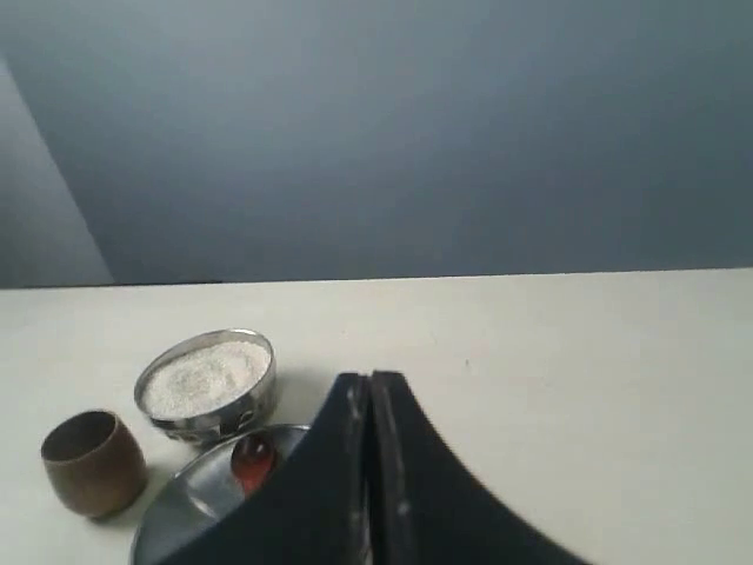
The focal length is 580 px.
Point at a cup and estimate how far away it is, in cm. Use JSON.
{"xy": [94, 463], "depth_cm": 48.0}
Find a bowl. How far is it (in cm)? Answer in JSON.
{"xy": [206, 381], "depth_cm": 57.9}
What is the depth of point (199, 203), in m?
1.13
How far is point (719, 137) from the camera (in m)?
0.82
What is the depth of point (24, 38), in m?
1.03
